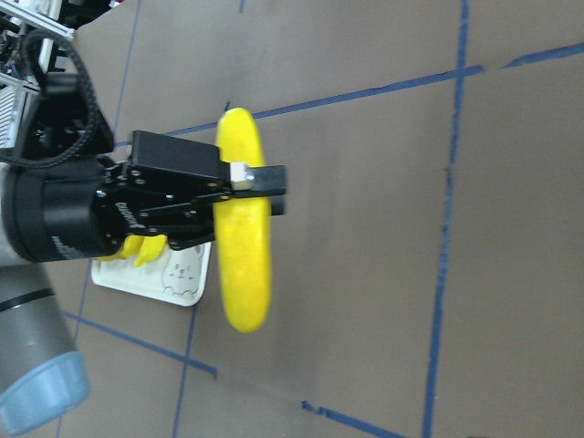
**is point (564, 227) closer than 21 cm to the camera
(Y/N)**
N

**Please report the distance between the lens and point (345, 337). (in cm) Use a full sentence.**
By my estimate, point (345, 337) is 48.9 cm from the camera.

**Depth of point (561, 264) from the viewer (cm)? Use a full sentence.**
The distance between the lens and point (561, 264) is 37.0 cm.

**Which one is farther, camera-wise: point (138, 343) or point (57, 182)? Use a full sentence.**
Between point (138, 343) and point (57, 182), the greater distance from the camera belongs to point (138, 343).

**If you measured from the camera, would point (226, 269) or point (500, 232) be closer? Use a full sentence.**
Checking point (226, 269) against point (500, 232), the one with less depth is point (226, 269).

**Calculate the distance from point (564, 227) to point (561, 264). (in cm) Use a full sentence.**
Point (561, 264) lies at a distance from point (564, 227) of about 3.3 cm.

